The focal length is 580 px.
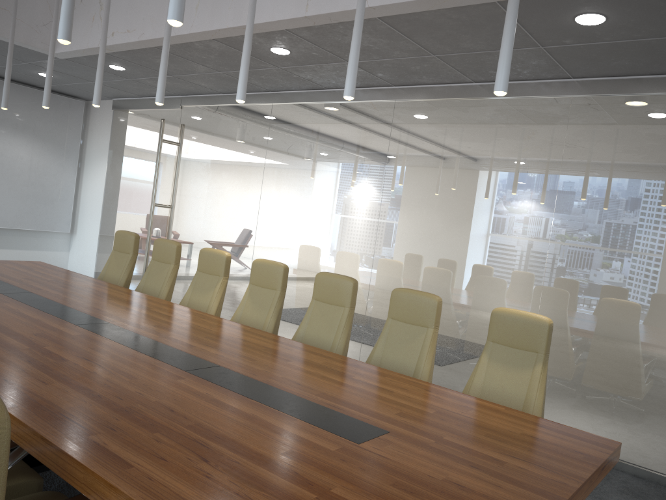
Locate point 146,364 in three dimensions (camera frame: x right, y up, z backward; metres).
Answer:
(-1.06, -0.66, -3.29)

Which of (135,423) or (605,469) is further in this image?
(605,469)

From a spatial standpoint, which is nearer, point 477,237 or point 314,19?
point 314,19

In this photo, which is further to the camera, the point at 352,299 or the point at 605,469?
the point at 352,299

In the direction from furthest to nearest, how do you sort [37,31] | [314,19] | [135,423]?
[37,31] > [314,19] > [135,423]

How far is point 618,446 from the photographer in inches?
118

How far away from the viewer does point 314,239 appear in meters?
7.40

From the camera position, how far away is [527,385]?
12.8ft

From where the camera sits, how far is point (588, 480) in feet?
8.27

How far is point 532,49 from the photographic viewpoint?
483cm

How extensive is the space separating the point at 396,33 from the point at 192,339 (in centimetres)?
302

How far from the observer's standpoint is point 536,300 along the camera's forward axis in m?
5.65

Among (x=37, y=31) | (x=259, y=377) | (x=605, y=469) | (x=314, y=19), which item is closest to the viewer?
(x=605, y=469)

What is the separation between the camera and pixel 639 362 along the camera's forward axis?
5.08 m

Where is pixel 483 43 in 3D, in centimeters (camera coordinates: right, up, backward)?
(127, 174, -485)

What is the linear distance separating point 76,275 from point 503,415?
4.84 meters

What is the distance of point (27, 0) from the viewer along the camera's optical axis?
7006 mm

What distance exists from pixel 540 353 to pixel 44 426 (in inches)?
120

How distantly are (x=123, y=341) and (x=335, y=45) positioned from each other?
3.35 metres

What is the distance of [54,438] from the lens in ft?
7.14

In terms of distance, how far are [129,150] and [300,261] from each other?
440 centimetres

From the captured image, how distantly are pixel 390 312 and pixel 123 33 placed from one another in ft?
14.4

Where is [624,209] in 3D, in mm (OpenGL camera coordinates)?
(2629, 367, -5211)
